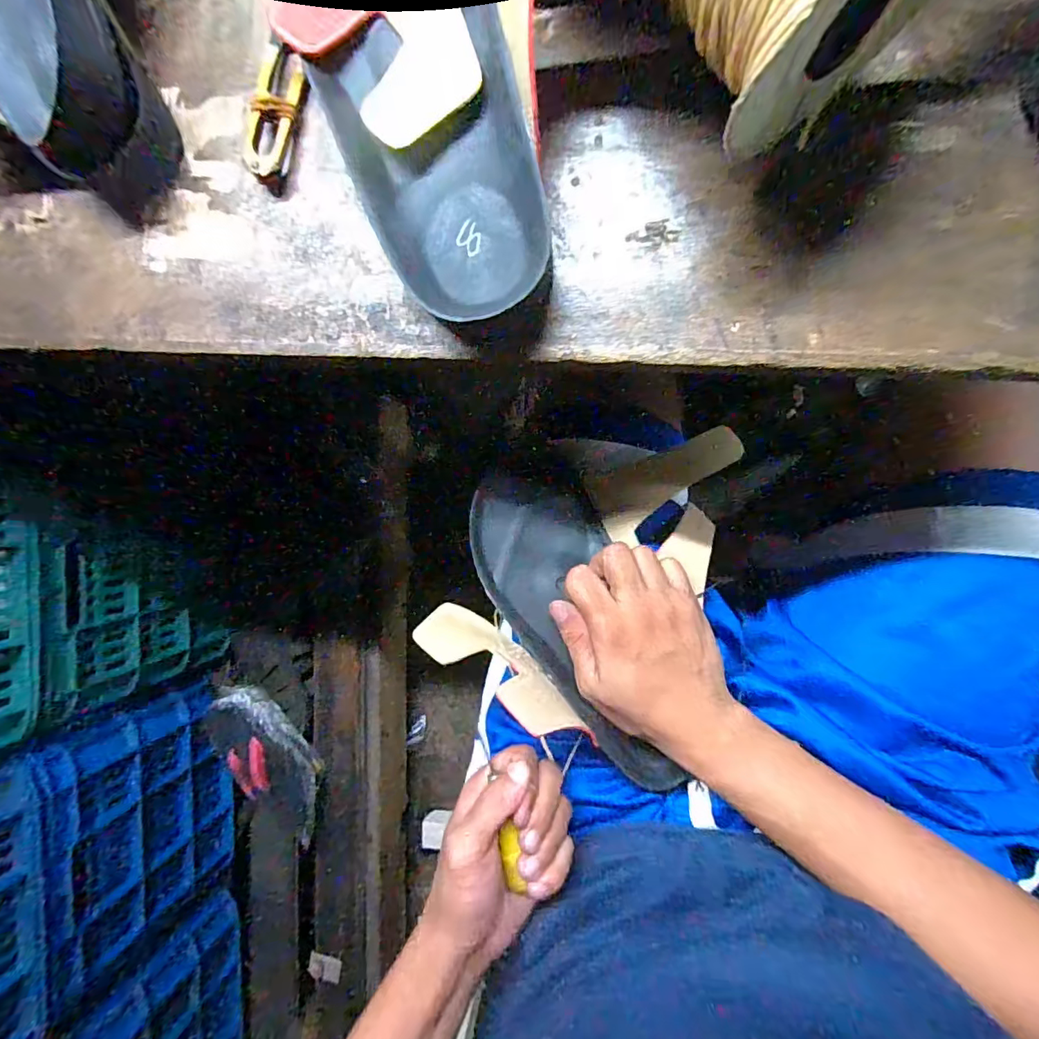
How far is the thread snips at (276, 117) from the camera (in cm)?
25.6
